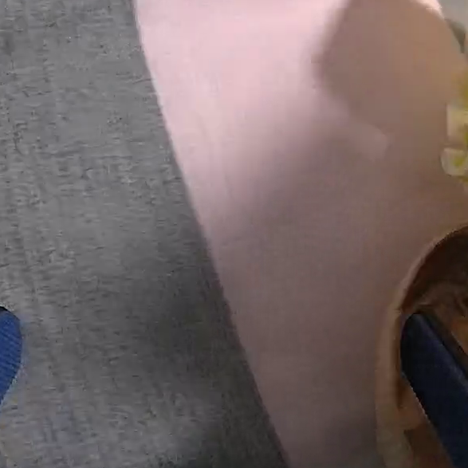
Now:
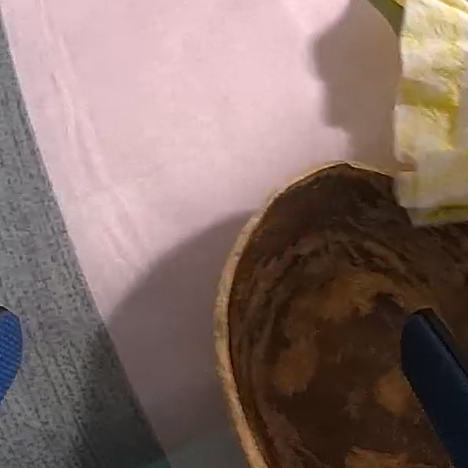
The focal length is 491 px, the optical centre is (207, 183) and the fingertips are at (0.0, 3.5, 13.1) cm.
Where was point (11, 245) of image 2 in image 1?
[160, 287]
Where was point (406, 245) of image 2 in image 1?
out of view
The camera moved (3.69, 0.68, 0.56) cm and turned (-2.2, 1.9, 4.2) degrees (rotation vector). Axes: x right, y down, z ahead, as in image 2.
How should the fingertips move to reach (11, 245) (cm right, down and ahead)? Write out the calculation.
In image 1: (160, 287)
Lens distortion: too large to triangulate
Depth ≈ 12.0 cm
Right of the camera ≈ -5.1 cm
Down from the camera ≈ 1.6 cm
Offset = (right, down, depth) - fingertips = (-5.1, 1.6, 12.0) - (0.0, 3.5, 13.1) = (-5.1, -1.9, -1.1) cm
Between the fingers? no
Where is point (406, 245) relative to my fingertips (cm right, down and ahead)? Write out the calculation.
In image 1: out of view, so can't triangulate
Depth ≈ 13.7 cm
Right of the camera ≈ 5.9 cm
Down from the camera ≈ 1.9 cm
Offset = (right, down, depth) - fingertips = (5.9, 1.9, 13.7) - (0.0, 3.5, 13.1) = (5.9, -1.6, 0.6) cm
Between the fingers? no
